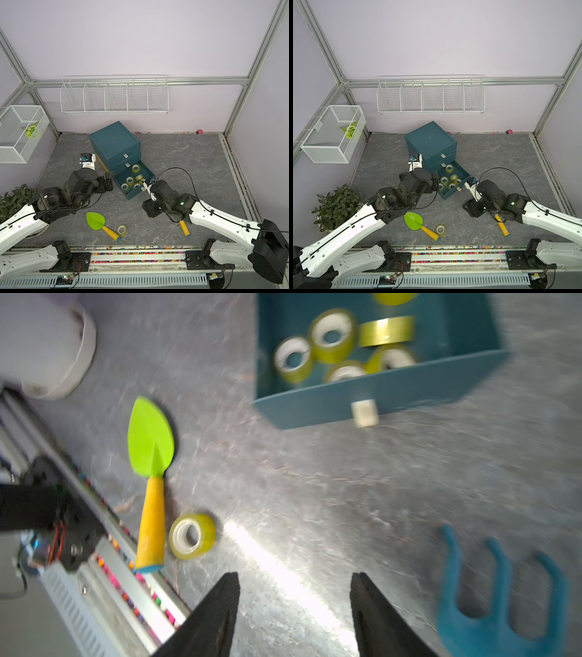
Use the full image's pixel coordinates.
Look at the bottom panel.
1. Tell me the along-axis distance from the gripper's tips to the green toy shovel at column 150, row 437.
The green toy shovel at column 150, row 437: 19.8 cm.
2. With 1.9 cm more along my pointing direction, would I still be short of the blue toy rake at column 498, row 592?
yes
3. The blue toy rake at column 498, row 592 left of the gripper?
no
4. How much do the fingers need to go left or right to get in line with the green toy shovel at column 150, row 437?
For the green toy shovel at column 150, row 437: 19.1 cm to the left.
